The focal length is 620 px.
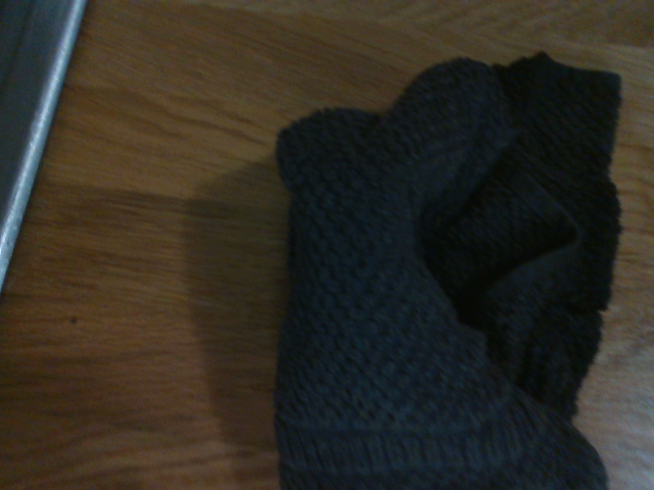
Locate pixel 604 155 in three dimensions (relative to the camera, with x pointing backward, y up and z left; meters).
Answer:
(-0.253, 0.034, -0.112)

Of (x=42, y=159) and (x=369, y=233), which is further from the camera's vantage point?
(x=42, y=159)

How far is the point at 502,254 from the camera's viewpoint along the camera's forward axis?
0.235 m

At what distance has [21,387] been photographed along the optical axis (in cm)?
25.8

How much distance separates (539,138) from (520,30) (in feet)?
0.231

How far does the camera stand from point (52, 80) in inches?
10.98

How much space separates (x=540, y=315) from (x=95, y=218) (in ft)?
0.622

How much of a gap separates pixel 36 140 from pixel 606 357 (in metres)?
0.260

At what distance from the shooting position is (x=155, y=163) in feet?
0.914

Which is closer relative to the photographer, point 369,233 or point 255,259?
point 369,233

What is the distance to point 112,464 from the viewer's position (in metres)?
0.251

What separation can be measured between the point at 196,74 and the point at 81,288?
0.110 meters

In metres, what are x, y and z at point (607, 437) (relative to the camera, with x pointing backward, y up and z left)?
(-0.250, -0.080, -0.112)

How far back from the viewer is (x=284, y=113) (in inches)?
11.17

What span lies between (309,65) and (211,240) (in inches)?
3.72

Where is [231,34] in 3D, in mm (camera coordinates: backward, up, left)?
(-296, 98, 46)

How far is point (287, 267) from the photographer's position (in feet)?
0.875

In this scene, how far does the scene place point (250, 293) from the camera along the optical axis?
265 millimetres

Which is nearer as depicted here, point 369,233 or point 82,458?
point 369,233

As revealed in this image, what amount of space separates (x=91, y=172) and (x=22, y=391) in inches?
3.83

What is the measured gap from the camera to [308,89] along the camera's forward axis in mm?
287
